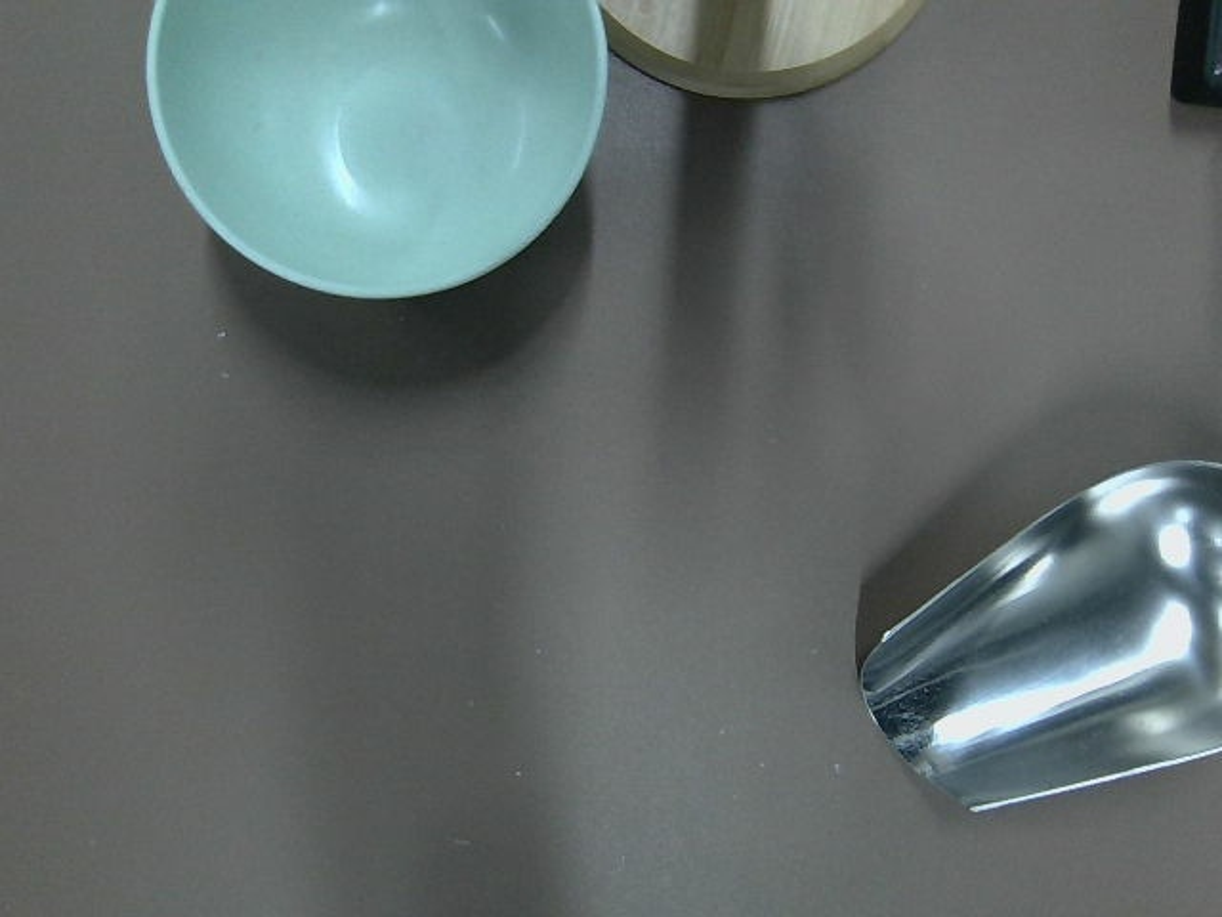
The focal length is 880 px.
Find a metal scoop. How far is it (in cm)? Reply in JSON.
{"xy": [1058, 669], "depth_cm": 30.7}
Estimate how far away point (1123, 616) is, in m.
0.304
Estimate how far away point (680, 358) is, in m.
0.319
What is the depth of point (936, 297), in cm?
31.9
